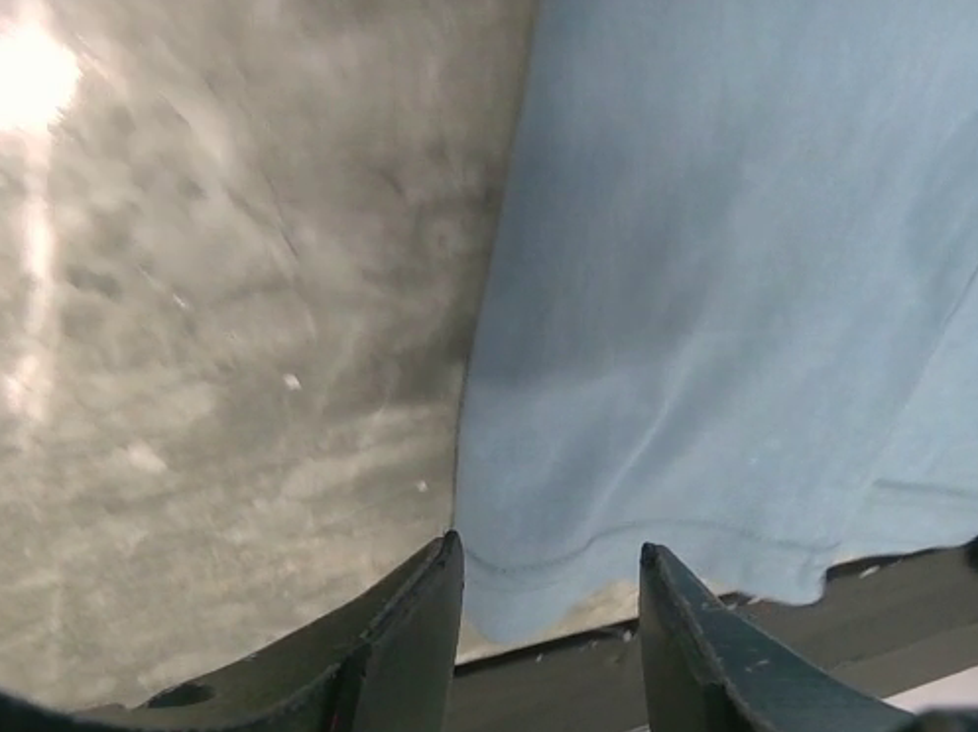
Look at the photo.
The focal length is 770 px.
Would the hand remain short of the blue cloth at pixel [799, 268] following a 6 cm forward move along its axis?
Answer: Yes.
I need to line up with the blue cloth at pixel [799, 268]. How far sideways in cm? Number only. Use signs: + is right.
Answer: +5.9
